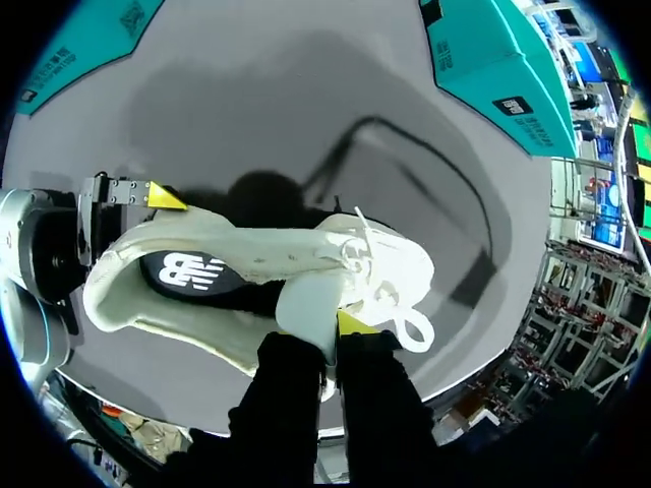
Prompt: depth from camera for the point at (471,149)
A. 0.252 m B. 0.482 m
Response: A

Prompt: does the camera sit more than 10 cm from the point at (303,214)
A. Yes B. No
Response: A

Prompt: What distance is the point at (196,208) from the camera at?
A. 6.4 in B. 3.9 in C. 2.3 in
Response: A

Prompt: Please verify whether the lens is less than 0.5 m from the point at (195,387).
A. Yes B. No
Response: A

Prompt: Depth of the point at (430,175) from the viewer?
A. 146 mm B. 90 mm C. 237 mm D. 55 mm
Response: C

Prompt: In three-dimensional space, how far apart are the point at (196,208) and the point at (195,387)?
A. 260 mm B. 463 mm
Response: A

